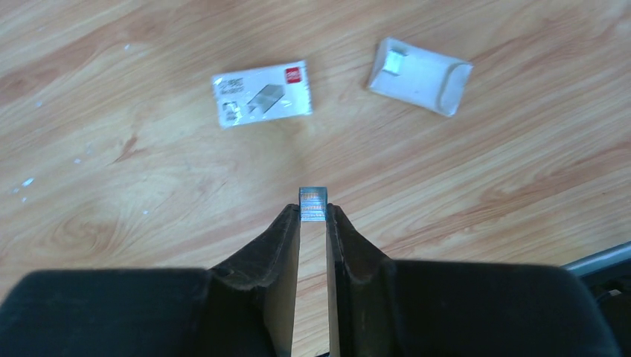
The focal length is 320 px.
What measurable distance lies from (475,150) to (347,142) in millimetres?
85

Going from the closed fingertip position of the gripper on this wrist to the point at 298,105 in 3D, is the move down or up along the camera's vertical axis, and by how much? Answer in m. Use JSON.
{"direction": "up", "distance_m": 0.059}

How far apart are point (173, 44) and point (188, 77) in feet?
0.068

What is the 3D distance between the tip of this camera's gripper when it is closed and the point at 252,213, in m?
0.080

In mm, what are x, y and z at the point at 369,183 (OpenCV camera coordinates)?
(38, 4, 216)

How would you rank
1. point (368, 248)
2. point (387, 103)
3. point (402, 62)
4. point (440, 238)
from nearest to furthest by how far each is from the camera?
point (368, 248)
point (402, 62)
point (387, 103)
point (440, 238)

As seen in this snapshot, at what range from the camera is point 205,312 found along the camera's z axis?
3.8 centimetres

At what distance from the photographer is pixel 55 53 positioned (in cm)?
19.2

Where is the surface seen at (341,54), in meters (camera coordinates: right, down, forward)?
(0.018, -0.074, 0.194)

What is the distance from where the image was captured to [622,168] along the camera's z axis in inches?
8.44

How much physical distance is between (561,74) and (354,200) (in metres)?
0.152

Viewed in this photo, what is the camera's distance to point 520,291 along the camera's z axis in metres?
0.032

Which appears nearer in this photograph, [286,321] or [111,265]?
[286,321]

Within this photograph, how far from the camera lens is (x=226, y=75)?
180mm

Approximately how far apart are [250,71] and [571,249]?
256mm

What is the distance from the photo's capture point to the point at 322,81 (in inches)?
7.80

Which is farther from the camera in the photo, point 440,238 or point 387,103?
point 440,238

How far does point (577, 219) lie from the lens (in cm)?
22.4

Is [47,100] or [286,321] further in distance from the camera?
[47,100]

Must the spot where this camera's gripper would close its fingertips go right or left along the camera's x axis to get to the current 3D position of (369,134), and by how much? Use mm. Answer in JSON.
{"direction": "right", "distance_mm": 43}

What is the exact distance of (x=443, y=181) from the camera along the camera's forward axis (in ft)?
0.708

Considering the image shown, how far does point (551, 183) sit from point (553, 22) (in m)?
0.103

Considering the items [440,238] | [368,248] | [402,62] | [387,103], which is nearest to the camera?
[368,248]

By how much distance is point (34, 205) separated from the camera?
0.217 metres

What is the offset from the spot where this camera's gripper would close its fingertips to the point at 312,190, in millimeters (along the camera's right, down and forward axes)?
(6, -12, -5)

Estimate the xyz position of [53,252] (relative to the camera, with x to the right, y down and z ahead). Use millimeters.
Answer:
(-185, 54, 226)

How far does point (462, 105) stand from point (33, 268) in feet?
1.052
